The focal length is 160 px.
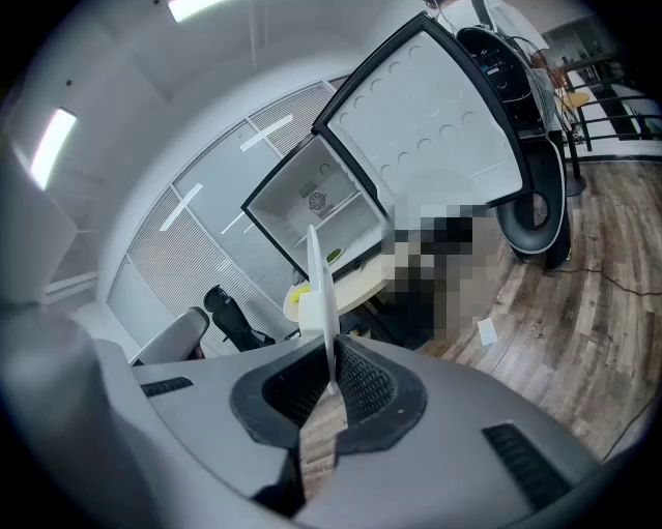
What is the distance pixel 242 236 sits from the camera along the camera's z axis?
1.459 metres

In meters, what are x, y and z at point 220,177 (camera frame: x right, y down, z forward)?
(-1.169, -0.908, 1.317)

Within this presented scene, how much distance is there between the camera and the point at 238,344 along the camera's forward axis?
1132mm

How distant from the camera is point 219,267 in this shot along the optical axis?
1463mm

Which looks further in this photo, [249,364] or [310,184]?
[310,184]

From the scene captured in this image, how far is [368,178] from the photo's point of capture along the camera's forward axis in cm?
41.0

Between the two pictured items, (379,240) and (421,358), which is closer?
(421,358)

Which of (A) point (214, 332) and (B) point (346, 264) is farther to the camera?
(A) point (214, 332)

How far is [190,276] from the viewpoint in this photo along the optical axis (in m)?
1.411

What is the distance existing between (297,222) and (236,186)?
1175mm

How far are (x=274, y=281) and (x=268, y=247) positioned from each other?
352 mm

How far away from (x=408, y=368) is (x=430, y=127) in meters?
0.430

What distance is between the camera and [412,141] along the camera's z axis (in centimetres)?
28.3

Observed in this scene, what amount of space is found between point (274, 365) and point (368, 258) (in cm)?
56.4

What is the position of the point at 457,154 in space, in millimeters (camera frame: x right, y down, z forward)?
(279, -242, 244)

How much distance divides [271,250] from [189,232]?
969mm

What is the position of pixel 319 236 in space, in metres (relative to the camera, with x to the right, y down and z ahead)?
(-0.057, -0.141, 0.777)

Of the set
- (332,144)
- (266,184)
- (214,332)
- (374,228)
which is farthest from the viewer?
(214,332)

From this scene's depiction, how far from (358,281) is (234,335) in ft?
3.887

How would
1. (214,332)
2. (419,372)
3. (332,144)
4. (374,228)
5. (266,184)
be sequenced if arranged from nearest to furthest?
(419,372) < (332,144) < (266,184) < (374,228) < (214,332)

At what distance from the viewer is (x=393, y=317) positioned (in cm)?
105.4

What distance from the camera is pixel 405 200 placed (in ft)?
1.305

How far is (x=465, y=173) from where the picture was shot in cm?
25.8
